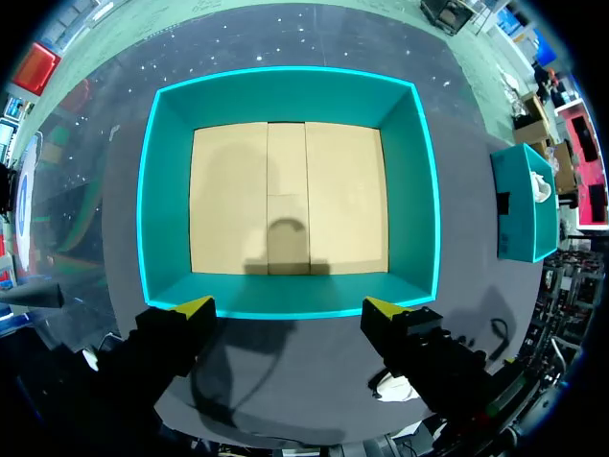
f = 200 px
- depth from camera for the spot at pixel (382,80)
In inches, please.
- 8.1 inches.
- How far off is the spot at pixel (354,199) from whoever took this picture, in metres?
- 0.341 metres.
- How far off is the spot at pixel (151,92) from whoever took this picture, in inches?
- 12.0 inches.
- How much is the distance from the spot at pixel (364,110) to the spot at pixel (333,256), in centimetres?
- 25.4 centimetres.
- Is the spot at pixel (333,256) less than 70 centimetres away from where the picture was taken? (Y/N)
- Y.
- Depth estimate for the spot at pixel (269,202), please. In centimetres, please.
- 33.2 centimetres.
